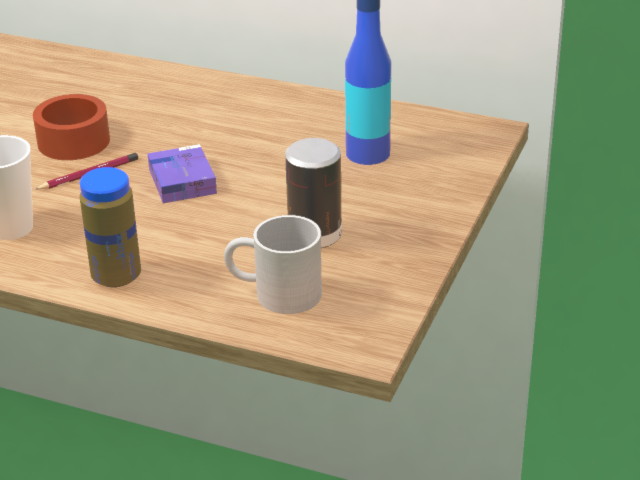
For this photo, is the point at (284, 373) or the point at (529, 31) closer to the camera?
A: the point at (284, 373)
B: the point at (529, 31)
A
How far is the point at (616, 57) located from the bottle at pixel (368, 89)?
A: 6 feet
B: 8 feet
B
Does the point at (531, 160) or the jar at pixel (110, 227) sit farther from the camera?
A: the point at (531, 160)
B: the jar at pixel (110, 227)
A
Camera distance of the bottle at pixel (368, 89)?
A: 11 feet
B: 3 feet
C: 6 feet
C
